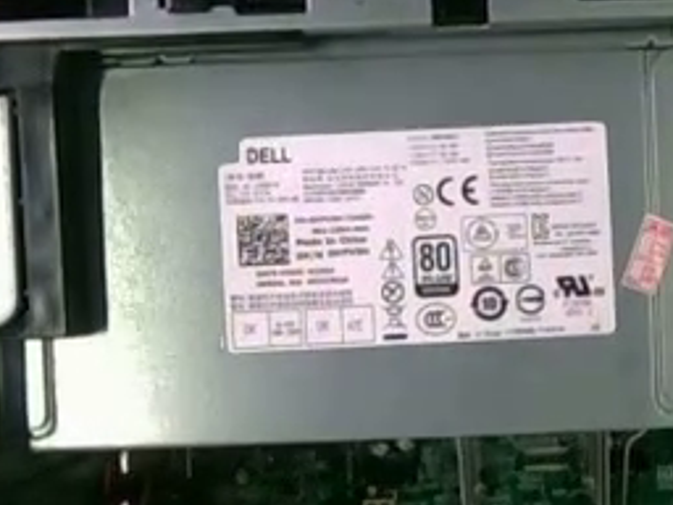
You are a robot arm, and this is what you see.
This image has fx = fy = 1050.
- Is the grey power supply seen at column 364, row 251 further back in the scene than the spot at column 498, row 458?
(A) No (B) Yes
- A
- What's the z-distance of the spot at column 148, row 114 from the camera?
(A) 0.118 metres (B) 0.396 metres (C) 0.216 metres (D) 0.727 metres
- C
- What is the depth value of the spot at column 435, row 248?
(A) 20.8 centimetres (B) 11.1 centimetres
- A
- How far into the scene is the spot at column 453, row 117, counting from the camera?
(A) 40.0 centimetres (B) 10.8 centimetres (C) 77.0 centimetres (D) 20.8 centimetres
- D
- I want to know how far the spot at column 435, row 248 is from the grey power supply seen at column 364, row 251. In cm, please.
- 1.4 centimetres
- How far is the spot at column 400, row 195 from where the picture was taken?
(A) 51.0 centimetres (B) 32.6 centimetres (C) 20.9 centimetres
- C
